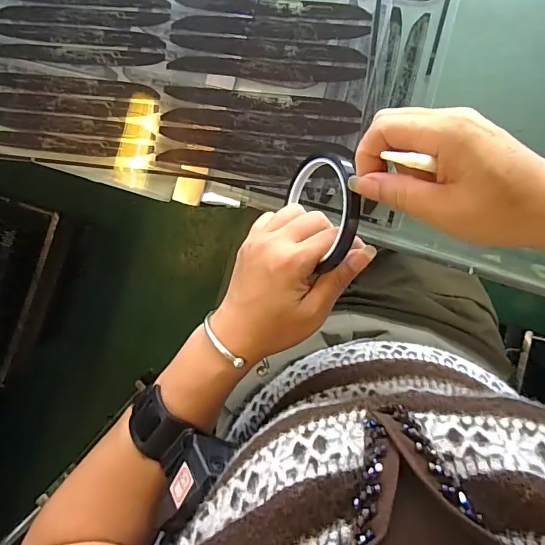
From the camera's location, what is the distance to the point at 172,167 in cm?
41.7

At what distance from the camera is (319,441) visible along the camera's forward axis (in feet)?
0.791

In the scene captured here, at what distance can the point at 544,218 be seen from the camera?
0.224m

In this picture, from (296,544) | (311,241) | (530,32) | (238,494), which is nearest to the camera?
(296,544)

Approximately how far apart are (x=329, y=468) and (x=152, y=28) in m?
0.414

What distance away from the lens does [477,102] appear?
0.386 meters

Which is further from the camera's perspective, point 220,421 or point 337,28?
point 220,421

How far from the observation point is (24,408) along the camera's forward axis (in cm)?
116.3

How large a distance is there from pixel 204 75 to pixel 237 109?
0.049 m

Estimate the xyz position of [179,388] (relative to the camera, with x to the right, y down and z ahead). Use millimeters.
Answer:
(-68, 80, 326)

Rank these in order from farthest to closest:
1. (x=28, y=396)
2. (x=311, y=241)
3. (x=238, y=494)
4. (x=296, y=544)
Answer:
(x=28, y=396), (x=311, y=241), (x=238, y=494), (x=296, y=544)

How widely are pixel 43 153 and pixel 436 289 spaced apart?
0.470 meters

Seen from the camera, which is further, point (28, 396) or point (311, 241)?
point (28, 396)

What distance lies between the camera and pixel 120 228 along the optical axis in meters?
1.296

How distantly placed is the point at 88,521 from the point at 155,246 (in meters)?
1.135

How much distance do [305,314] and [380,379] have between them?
9.7 cm

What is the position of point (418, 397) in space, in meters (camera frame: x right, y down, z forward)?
(0.082, 0.067, 0.259)

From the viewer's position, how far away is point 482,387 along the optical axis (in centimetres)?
37.6

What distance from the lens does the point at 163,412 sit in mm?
322

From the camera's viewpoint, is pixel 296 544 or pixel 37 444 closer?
pixel 296 544

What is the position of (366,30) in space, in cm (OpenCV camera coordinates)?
(9.2, -23.6, 37.9)

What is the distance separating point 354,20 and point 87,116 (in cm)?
29.1

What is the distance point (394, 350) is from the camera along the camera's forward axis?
38.6 centimetres
